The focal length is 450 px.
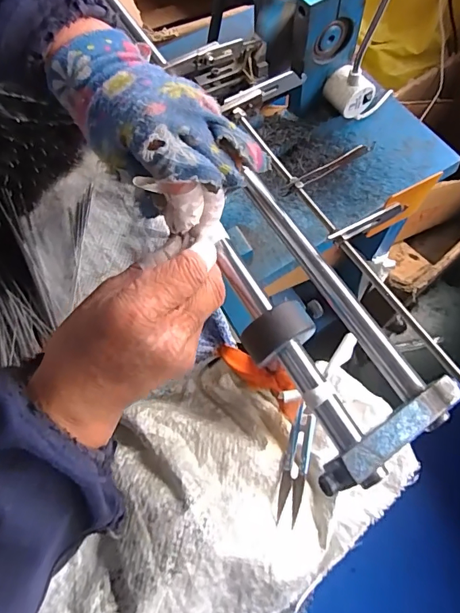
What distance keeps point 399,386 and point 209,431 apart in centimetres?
15.3

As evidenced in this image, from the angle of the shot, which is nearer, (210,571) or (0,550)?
(0,550)

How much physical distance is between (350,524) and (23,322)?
1.076 ft

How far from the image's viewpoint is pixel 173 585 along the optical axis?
1.065 feet

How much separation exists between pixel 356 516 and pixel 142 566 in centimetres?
19.2

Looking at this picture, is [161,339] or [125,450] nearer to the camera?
[161,339]

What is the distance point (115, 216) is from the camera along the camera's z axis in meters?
0.426

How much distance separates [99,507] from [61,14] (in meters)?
0.268

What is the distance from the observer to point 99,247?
420 mm

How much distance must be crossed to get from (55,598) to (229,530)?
116mm

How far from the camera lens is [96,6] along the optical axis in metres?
0.241

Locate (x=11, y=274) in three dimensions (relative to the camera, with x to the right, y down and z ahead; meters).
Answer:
(-0.208, -0.036, 0.427)

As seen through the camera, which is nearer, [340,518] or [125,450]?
[125,450]

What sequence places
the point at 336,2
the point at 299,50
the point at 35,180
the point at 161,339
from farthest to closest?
the point at 35,180 → the point at 299,50 → the point at 336,2 → the point at 161,339

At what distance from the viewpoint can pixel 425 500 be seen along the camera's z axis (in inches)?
27.20

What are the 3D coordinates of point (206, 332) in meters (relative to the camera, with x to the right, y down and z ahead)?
(-0.020, 0.016, 0.376)

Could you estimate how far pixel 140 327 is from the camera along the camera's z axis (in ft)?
0.717

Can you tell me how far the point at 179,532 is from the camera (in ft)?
1.060

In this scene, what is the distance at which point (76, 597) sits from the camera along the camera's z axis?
0.330 meters

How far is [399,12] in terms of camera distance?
0.924 m

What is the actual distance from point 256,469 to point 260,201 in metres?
0.198

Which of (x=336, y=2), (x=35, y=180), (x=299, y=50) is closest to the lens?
(x=336, y=2)

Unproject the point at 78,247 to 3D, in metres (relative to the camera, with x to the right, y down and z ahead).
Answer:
(-0.142, -0.059, 0.414)
